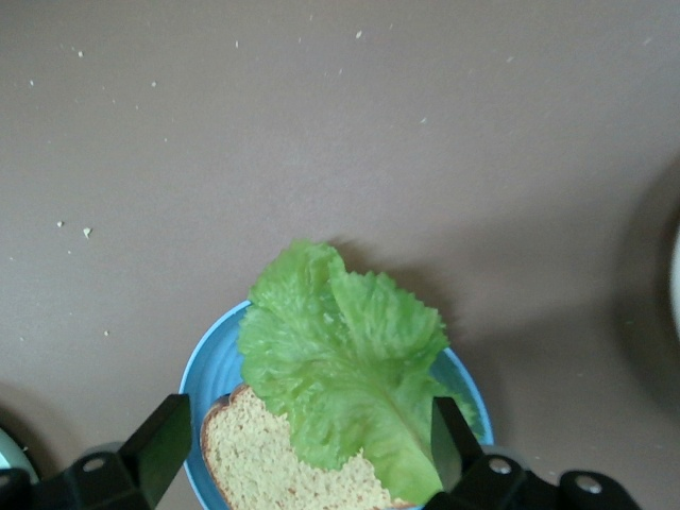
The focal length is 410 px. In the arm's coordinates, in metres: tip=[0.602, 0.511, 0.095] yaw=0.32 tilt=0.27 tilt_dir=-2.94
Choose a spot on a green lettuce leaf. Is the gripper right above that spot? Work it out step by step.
Green lettuce leaf: pixel (338, 345)
Where the gripper would land: (348, 361)
Gap right in the image ≈ -0.005 m
Gap up in the image ≈ 0.008 m
Image right, in the arm's axes = (cos(yaw), sin(yaw)) = (cos(0.32), sin(0.32)) = (0.949, 0.315)
Image up, in the arm's axes = (-sin(yaw), cos(yaw)) = (-0.315, 0.949)
Move = gap right · image right + gap up · image up = -0.005 · (0.949, 0.315) + 0.008 · (-0.315, 0.949) = (-0.007, 0.006) m
Target = tip + move = (0.602, 0.511) + (-0.007, 0.006) = (0.595, 0.517) m
Distance to move = √((-0.007)² + 0.006²) = 0.009 m
Lined up (within 0.02 m)? 0.009 < 0.02, so yes
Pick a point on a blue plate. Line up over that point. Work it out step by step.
Blue plate: pixel (210, 377)
Where the gripper would land: (348, 361)
Gap right in the image ≈ -0.097 m
Gap up in the image ≈ -0.026 m
Image right, in the arm's axes = (cos(yaw), sin(yaw)) = (cos(0.32), sin(0.32)) = (0.949, 0.315)
Image up, in the arm's axes = (-sin(yaw), cos(yaw)) = (-0.315, 0.949)
Move = gap right · image right + gap up · image up = -0.097 · (0.949, 0.315) + (-0.026) · (-0.315, 0.949) = (-0.084, -0.055) m
Target = tip + move = (0.602, 0.511) + (-0.084, -0.055) = (0.518, 0.456) m
Distance to move = √((-0.084)² + (-0.055)²) = 0.100 m
Lined up before the move (within 0.02 m)? 0.100 ≥ 0.02, so no
